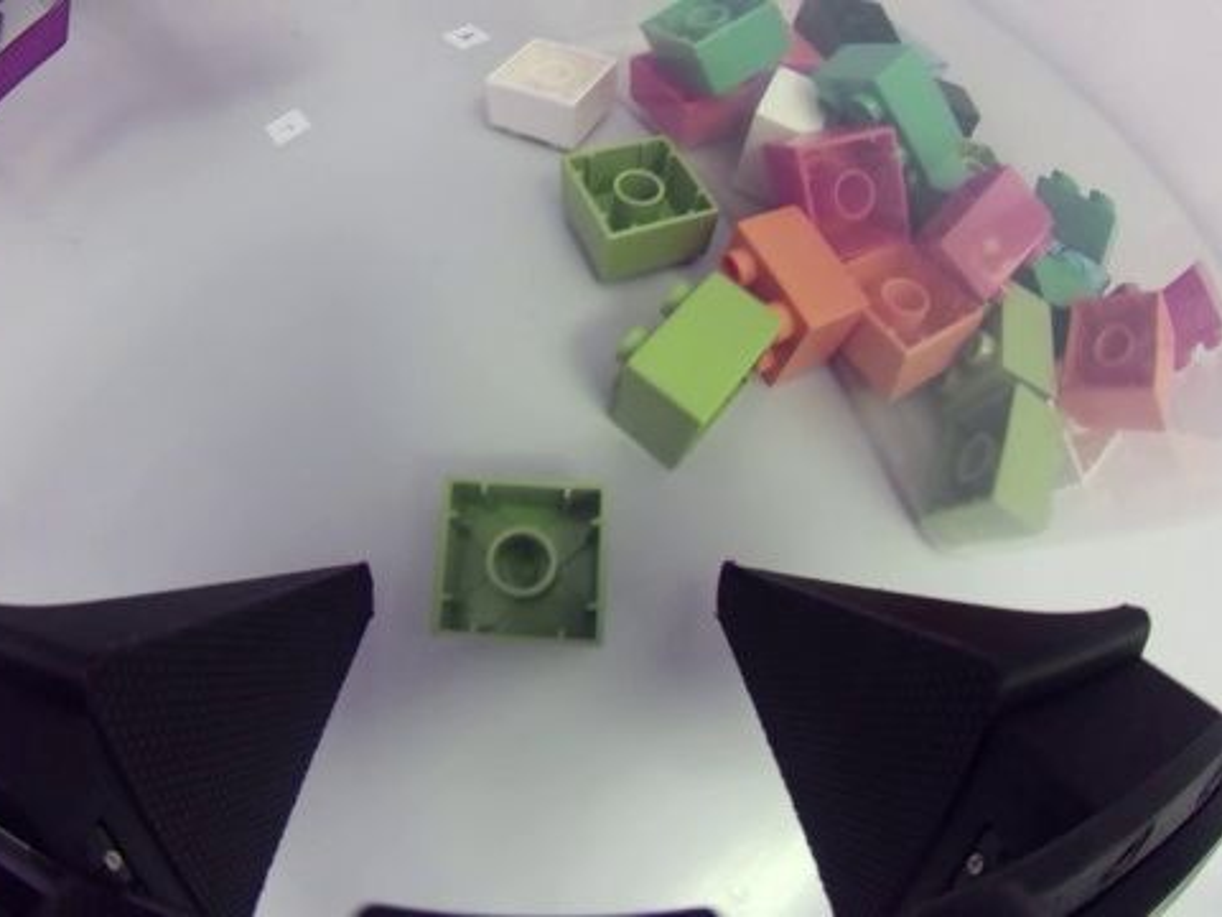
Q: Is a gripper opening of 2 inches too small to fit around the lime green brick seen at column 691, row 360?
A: No.
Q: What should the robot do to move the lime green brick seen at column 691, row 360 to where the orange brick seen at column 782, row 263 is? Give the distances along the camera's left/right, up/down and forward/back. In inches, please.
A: 1.0 right, 0.9 up, 0.3 forward
